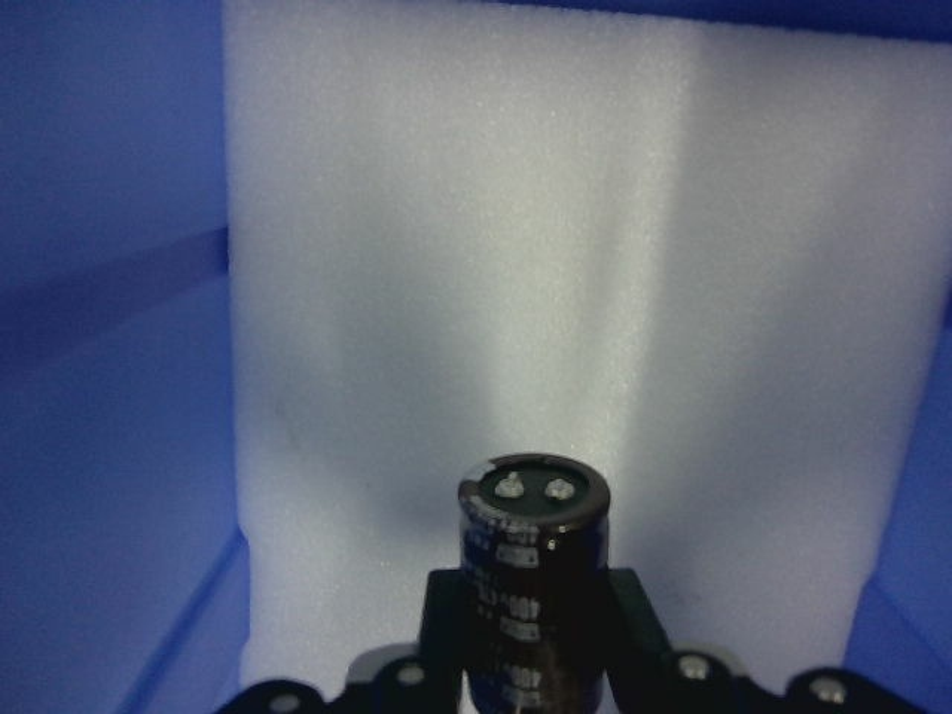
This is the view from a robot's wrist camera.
Question: how far is the capacitor at (533, 531) away from the gripper tips
In centimetres, please.
Answer: 4.5 centimeters

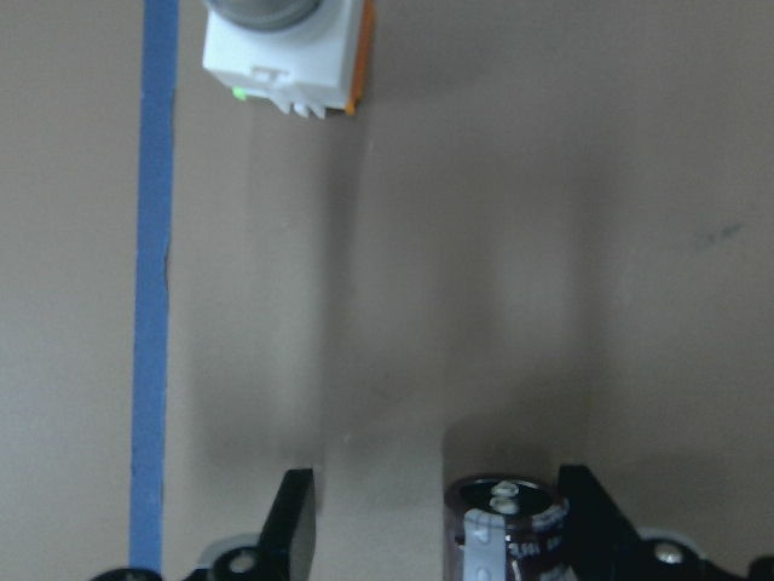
Question: how far is the capacitor at (506, 519) away from the gripper tips
In centimetres, please.
Answer: 3.7 centimeters

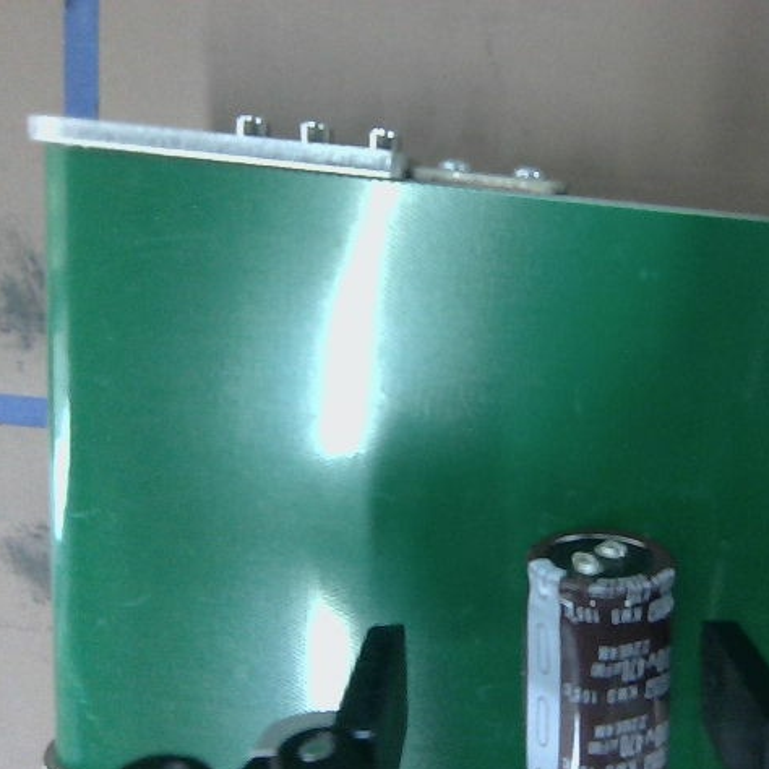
Question: how far is the capacitor at (597, 653) away from the gripper tips
In centimetres, please.
Answer: 1.3 centimeters

